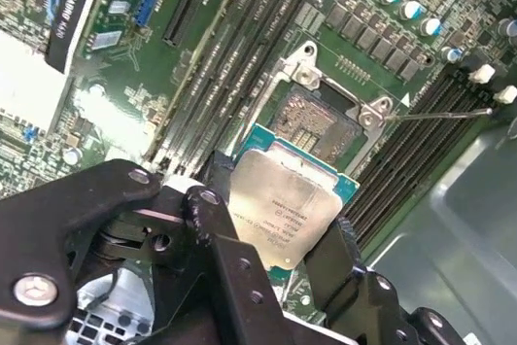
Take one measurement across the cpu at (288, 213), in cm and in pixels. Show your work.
Actual size ≈ 4.2 cm
Opposite edges: (230, 178), (322, 234)
Size in the image = sqrt((322 - 230)^2 + (234 - 178)^2) = 108 px
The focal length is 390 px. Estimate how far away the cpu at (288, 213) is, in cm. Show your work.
Depth = focal length * actual size / size in the image = 390 * 4.2 / 108 = 15.2 cm
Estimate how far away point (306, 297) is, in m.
0.300
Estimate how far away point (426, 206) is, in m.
0.256
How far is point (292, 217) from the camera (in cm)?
14.8
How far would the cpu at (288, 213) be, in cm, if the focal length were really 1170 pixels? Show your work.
Depth = focal length * actual size / size in the image = 1170 * 4.2 / 108 = 45.5 cm
